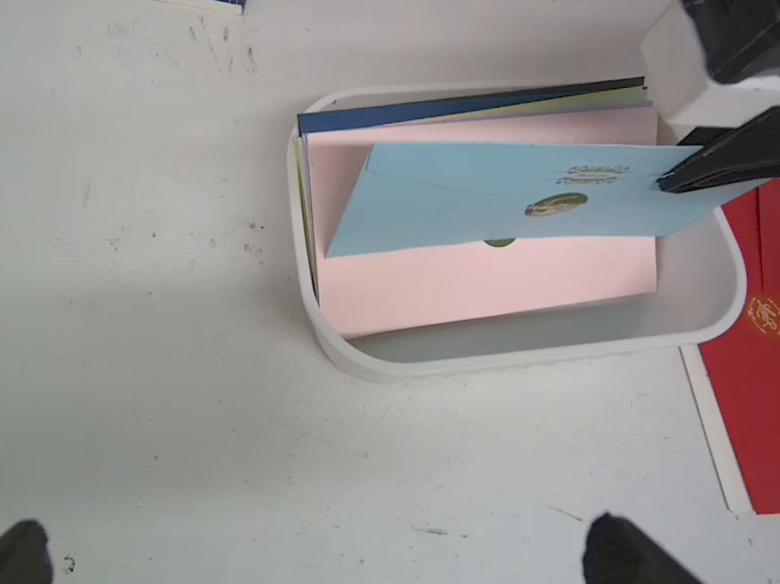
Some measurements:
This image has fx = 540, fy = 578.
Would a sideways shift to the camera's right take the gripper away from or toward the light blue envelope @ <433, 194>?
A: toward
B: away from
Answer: A
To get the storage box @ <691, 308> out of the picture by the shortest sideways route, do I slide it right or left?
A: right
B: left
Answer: A
